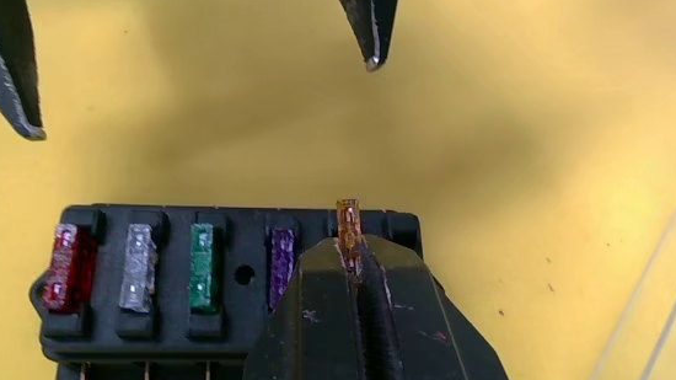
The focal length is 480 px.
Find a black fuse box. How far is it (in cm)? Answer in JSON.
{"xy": [175, 348], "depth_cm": 11.4}
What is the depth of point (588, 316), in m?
0.158
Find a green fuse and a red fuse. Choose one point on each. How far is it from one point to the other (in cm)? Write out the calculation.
Green fuse: at (204, 258), depth ≈ 11.9 cm
Red fuse: at (68, 285), depth ≈ 11.2 cm
Gap across the image ≈ 3.1 cm
Depth gap = 11.9 - 11.2 = 0.7 cm
Distance = √(gap across the image² + depth gap²) = √(3.1² + 0.7²) = 3.2 cm
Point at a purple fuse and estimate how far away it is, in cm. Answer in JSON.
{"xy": [280, 255], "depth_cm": 12.3}
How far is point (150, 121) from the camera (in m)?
0.166
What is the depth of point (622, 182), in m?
0.180
